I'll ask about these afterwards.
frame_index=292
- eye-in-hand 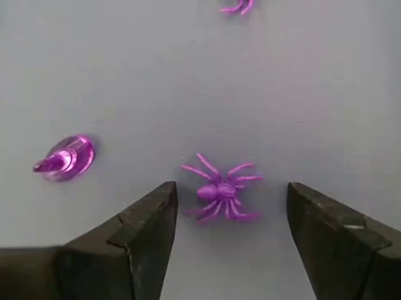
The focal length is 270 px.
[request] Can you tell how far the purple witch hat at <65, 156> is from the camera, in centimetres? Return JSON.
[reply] {"answer_cm": 10.3}
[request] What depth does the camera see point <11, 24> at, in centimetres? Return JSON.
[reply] {"answer_cm": 10.4}
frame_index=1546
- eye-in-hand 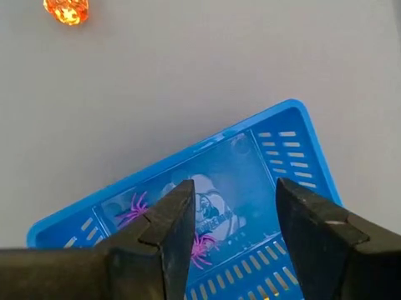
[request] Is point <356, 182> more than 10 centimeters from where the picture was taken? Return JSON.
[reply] {"answer": true}
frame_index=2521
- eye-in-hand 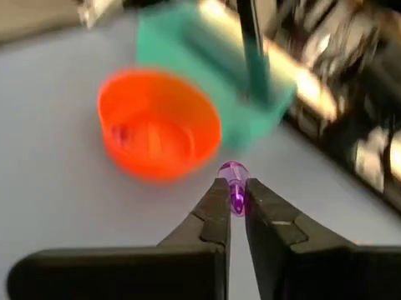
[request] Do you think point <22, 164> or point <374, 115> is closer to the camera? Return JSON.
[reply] {"answer": "point <22, 164>"}
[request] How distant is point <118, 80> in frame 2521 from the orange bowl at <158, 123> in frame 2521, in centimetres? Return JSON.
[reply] {"answer_cm": 6.6}
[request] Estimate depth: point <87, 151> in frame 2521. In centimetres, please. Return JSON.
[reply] {"answer_cm": 25.1}
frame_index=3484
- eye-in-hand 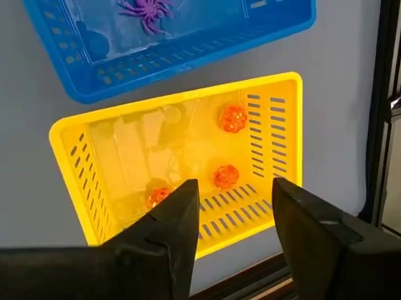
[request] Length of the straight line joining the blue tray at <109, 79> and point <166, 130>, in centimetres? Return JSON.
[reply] {"answer_cm": 7.0}
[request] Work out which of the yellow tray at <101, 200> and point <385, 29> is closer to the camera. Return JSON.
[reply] {"answer": "yellow tray at <101, 200>"}
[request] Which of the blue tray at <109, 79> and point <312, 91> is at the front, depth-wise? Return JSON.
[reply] {"answer": "blue tray at <109, 79>"}
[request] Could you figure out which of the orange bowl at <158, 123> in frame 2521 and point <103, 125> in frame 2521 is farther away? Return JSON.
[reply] {"answer": "orange bowl at <158, 123> in frame 2521"}
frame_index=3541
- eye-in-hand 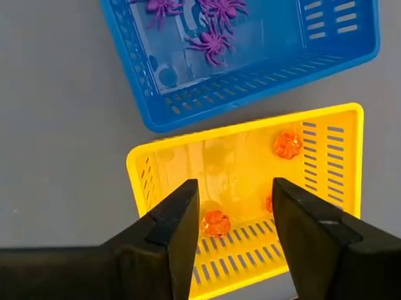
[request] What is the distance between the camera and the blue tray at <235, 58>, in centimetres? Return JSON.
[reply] {"answer_cm": 19.8}
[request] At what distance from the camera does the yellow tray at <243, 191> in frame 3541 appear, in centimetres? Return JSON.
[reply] {"answer_cm": 22.8}
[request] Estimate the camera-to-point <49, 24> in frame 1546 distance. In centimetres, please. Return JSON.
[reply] {"answer_cm": 16.9}
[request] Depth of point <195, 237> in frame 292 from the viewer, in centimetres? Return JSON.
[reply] {"answer_cm": 11.0}
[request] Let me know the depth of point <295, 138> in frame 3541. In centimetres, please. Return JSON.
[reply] {"answer_cm": 22.1}
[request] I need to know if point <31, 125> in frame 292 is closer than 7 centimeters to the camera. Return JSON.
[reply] {"answer": false}
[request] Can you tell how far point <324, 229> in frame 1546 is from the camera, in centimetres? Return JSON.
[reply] {"answer_cm": 6.8}
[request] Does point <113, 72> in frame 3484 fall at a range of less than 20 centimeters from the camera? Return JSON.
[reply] {"answer": true}
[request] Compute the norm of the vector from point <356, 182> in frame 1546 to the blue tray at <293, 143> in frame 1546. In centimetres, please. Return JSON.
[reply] {"answer_cm": 9.8}
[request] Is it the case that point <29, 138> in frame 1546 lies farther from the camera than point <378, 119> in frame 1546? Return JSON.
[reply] {"answer": false}
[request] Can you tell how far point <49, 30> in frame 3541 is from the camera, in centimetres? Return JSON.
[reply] {"answer_cm": 16.8}
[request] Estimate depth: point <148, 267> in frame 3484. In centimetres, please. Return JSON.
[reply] {"answer_cm": 4.7}
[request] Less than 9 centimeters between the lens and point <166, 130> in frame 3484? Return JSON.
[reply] {"answer": false}
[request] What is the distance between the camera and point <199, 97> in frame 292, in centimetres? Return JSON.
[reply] {"answer_cm": 10.3}
